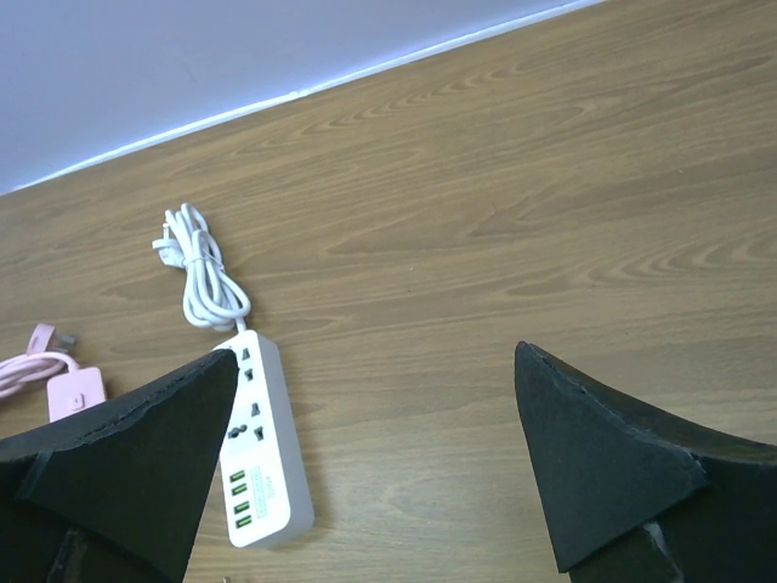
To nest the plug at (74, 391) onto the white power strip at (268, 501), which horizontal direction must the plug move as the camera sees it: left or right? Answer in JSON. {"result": "right"}
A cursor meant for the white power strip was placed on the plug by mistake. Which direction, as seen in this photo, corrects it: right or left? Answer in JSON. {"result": "right"}
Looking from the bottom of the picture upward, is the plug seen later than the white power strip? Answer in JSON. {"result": "yes"}
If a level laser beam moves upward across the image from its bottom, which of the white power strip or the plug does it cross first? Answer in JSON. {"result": "the white power strip"}
